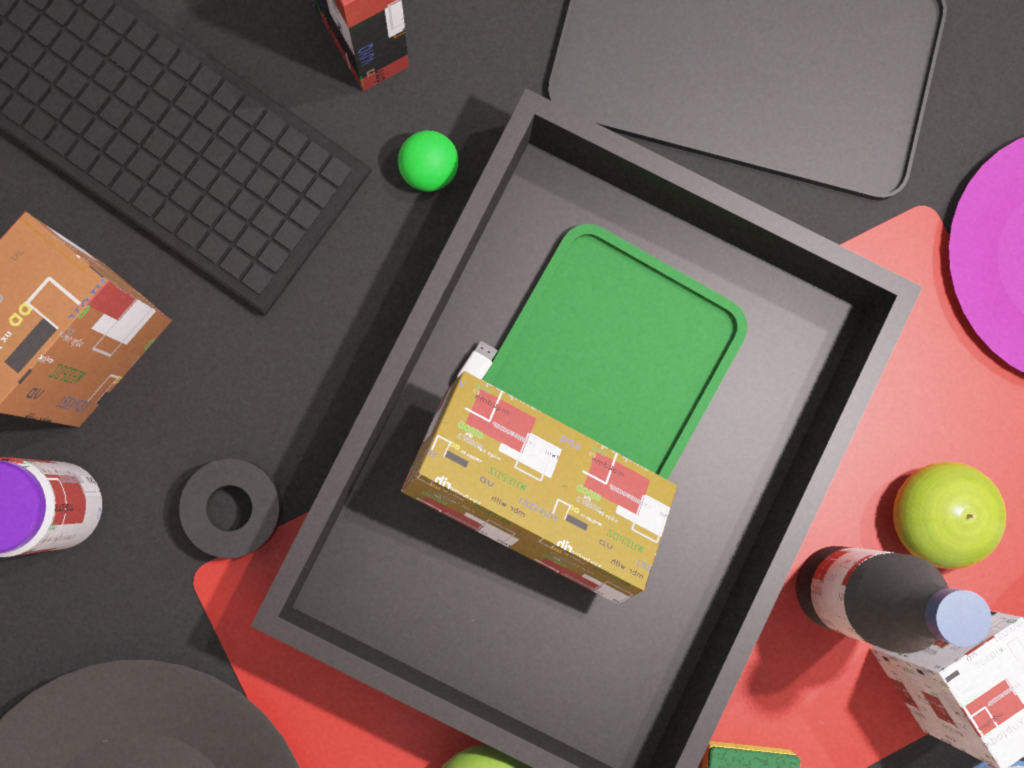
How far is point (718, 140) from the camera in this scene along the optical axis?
0.943m

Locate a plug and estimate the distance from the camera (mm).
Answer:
(479, 360), 904 mm

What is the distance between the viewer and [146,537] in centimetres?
90.3

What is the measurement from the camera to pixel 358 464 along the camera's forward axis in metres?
0.857

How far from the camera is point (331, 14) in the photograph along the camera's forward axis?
860mm

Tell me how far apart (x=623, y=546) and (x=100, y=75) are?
496 mm

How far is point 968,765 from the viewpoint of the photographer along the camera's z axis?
2.999 ft

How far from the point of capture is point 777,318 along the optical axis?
0.932 meters

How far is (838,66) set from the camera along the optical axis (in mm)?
952

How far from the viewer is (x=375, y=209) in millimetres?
930

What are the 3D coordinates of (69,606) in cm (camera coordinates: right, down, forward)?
(-31.0, 15.6, 89.6)

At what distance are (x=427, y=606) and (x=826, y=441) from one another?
0.980 feet

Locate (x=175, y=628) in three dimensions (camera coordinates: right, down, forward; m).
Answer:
(-0.236, 0.172, 0.898)

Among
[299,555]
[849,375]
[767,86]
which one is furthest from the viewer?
[767,86]

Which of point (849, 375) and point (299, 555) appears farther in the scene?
point (849, 375)

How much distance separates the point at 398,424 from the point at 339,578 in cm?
11.6

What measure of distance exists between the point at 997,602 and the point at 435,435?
431 mm
